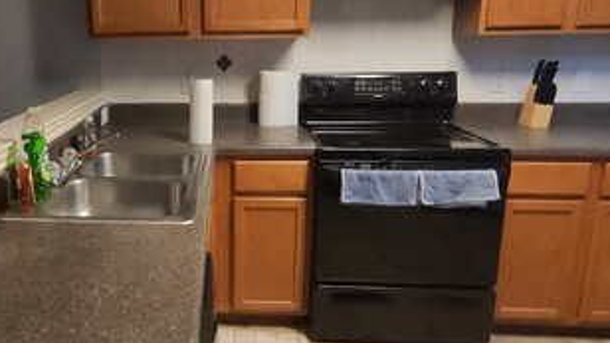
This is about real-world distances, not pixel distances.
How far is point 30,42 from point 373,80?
1.82 meters

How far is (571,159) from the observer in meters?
2.52

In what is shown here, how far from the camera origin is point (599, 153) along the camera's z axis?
251 cm

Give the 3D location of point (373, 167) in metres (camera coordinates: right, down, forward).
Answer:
(0.25, -0.02, 2.33)

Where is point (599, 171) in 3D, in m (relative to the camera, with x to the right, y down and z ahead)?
(1.15, -0.01, 2.54)

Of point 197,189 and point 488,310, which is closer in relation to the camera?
point 197,189

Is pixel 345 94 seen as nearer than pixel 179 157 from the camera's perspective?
No

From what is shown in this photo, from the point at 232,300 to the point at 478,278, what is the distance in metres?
1.05

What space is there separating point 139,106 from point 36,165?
136 centimetres

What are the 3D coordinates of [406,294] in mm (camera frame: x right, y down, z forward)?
(401, 526, 2488)

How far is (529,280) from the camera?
2.63 meters

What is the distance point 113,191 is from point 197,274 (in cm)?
78

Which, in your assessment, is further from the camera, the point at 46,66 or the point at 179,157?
the point at 46,66

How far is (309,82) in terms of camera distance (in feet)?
9.02

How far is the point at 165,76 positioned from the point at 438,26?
1407 millimetres

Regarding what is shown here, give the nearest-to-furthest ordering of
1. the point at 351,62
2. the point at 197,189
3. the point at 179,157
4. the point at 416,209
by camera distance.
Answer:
1. the point at 197,189
2. the point at 179,157
3. the point at 416,209
4. the point at 351,62

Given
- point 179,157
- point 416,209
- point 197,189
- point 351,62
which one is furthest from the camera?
point 351,62

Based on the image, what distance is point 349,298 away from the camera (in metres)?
2.47

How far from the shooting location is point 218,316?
2.53m

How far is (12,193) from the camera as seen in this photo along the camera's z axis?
1.36 m

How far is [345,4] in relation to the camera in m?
2.79

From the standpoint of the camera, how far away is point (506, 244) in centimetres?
257

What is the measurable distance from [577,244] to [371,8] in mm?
1396
